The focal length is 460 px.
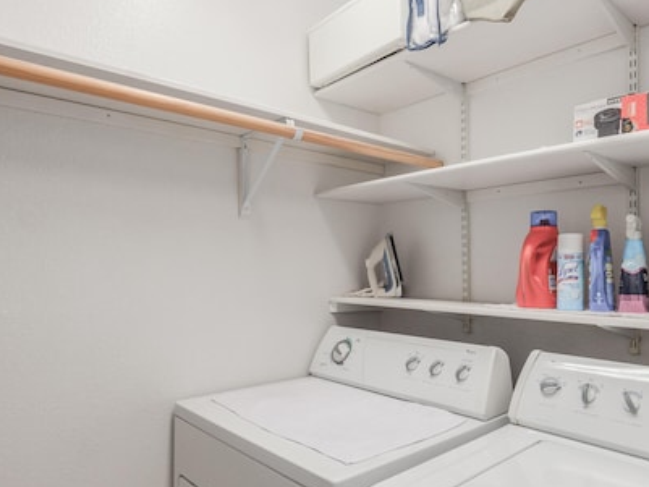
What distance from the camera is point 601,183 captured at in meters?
1.44

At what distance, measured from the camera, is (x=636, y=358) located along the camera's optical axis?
1322 mm

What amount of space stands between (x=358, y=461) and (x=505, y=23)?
1.27 m

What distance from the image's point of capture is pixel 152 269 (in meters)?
1.63

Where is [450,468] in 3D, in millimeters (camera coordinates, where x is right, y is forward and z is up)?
(293, 1025, -520)

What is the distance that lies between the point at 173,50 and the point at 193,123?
276 millimetres

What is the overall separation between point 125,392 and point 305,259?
0.83 meters

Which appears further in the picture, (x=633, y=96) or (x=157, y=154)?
(x=157, y=154)

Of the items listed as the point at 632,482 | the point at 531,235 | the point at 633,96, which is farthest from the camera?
the point at 531,235

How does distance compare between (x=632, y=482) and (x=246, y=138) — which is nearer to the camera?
(x=632, y=482)

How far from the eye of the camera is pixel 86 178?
5.02ft

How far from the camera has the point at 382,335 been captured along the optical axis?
175 centimetres

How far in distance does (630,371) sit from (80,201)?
65.0 inches

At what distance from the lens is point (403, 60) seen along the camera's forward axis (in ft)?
5.65

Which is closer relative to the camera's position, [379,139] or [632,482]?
[632,482]

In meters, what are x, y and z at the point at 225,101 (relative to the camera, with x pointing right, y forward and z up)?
(-0.30, 1.50, 0.44)

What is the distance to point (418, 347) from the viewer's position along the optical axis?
5.26 ft

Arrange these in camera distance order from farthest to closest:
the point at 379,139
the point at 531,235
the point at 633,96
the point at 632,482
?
the point at 379,139 > the point at 531,235 > the point at 633,96 > the point at 632,482

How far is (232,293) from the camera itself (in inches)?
70.4

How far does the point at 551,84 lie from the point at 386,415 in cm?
124

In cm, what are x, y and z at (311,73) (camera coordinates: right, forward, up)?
(-5, 207, 73)

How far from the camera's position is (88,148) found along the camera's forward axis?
1.54 metres

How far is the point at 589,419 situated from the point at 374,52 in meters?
1.40
